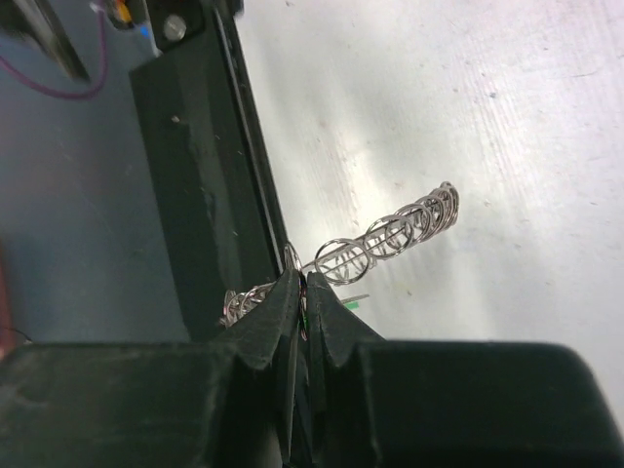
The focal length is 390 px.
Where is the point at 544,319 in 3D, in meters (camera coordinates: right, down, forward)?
(0.196, 0.072, 0.318)

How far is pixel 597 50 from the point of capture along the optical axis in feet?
0.99

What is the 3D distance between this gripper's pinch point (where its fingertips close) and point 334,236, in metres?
0.24

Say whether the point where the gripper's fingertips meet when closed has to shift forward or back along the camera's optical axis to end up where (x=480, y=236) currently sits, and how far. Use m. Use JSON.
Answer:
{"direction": "forward", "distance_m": 0.186}

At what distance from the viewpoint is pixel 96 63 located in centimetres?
50.4

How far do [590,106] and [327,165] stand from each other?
8.89 inches

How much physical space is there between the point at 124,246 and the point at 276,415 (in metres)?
0.48

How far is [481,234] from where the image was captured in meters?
0.34

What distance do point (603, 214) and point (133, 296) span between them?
502 millimetres

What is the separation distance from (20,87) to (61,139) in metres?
0.12

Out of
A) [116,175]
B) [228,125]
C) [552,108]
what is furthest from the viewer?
[116,175]

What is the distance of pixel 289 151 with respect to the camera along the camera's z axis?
0.40m

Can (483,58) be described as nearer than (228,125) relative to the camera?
Yes

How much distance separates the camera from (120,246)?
0.49 meters

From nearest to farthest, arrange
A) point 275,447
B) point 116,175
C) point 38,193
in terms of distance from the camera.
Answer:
point 275,447 → point 116,175 → point 38,193

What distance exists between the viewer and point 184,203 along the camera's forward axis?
1.482ft

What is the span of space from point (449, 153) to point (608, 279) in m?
0.16

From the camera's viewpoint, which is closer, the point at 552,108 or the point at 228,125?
the point at 552,108

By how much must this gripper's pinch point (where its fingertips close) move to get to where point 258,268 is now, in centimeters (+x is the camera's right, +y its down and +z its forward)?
(-5.2, 2.0, 26.8)

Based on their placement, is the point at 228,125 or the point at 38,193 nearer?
the point at 228,125

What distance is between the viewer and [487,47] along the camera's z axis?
0.33 m

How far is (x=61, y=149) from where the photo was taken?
1.740ft

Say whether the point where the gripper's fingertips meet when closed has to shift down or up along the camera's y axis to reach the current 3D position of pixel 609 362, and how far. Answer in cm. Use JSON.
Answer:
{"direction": "down", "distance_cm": 8.4}

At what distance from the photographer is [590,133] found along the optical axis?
305 millimetres

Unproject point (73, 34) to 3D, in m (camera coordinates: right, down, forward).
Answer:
(-0.323, -0.271, 0.519)

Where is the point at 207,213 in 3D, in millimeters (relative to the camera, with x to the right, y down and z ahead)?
(-118, -23, 440)

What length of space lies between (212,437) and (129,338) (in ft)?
1.70
